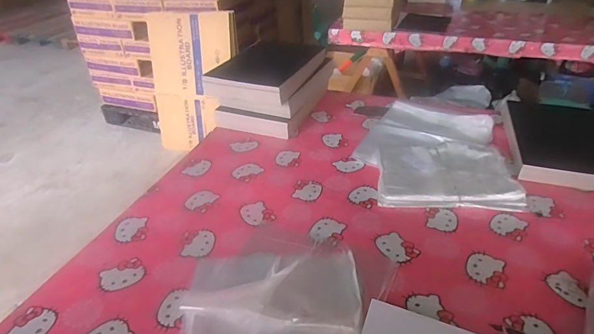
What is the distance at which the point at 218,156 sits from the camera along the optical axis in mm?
1159

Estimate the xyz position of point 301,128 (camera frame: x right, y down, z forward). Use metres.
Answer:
(0.014, -0.129, 1.281)

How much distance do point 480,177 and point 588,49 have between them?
1.65m

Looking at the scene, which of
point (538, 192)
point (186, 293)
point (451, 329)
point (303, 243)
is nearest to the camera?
point (451, 329)

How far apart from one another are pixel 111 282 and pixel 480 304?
27.52 inches

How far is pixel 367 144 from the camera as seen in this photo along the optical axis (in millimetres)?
1156

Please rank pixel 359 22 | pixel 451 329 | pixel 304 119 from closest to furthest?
pixel 451 329
pixel 304 119
pixel 359 22

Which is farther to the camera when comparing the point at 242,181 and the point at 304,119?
the point at 304,119

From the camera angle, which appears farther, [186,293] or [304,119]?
[304,119]

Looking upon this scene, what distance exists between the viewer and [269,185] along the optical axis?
102.2 cm

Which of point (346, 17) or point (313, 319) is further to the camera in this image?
point (346, 17)

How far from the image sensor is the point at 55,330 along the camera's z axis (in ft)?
2.21

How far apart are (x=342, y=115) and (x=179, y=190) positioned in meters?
0.62

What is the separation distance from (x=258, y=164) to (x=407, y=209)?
17.19 inches

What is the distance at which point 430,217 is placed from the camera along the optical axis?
894mm

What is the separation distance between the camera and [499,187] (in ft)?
3.05

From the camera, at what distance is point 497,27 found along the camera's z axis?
2276 mm

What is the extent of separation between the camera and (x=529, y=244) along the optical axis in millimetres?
820

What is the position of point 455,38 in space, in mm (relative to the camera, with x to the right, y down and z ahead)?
(902, -732, 2192)

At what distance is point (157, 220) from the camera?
0.92 metres

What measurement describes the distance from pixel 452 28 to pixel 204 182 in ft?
6.68

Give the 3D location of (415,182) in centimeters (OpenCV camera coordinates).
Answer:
(29.9, 3.9, 97.5)

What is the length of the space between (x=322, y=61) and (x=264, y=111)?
1.181 feet
